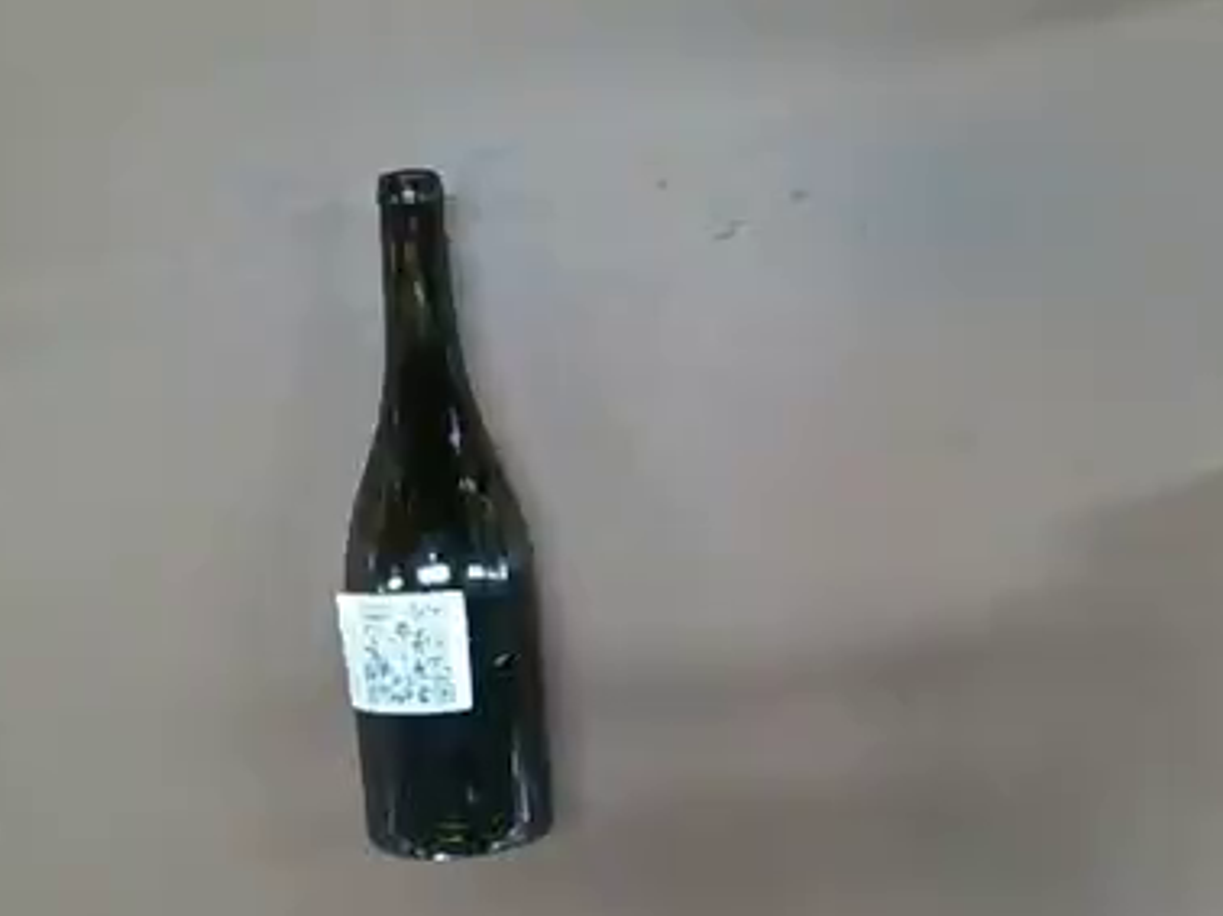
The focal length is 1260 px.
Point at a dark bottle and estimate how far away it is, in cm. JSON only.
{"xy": [435, 606], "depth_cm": 52.0}
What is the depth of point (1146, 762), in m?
0.616
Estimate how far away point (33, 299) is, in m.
0.579
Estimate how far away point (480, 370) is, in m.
0.584
